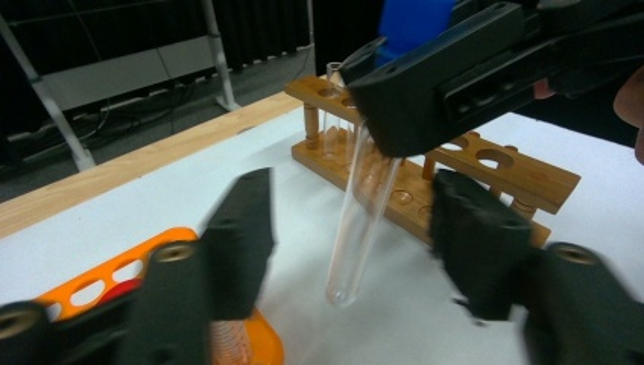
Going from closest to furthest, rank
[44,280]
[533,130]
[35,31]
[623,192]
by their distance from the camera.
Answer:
[44,280] → [623,192] → [533,130] → [35,31]

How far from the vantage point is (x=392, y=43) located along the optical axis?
0.078 m

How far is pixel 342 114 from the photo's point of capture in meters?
0.273

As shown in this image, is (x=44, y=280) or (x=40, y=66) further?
(x=40, y=66)

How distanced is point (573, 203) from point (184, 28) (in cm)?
210.0

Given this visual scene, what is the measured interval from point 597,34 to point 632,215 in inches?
12.24

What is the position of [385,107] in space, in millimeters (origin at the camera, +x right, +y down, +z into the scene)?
(15, -18, 77)

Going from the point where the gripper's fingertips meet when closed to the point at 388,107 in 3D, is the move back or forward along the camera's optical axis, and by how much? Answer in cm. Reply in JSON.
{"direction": "back", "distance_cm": 3.6}

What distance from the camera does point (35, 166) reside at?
4.900ft

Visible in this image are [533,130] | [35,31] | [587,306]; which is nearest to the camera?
[587,306]

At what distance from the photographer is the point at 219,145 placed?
0.395 m

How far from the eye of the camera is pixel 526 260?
0.072 m

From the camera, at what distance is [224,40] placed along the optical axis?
2.092m

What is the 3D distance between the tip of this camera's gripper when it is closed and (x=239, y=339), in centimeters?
8.3

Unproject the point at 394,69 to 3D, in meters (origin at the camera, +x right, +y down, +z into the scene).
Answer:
(0.017, -0.027, 0.076)

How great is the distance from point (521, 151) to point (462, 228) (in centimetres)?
33.7

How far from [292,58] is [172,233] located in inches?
95.23

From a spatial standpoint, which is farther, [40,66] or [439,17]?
[40,66]

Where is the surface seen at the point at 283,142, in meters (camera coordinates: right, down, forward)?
(-0.046, -0.049, 0.394)

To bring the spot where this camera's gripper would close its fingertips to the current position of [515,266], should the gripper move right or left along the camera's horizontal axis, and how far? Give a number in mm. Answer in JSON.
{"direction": "right", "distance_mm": 33}

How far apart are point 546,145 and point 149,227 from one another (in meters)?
0.419

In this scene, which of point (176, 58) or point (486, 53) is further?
point (176, 58)

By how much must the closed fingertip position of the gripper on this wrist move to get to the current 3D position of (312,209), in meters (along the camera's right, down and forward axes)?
(-0.019, 0.016, 0.191)

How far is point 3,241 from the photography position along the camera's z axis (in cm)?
28.8

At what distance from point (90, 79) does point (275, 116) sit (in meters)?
1.318

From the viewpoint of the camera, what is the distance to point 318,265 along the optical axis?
255 millimetres

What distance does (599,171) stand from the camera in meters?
0.328
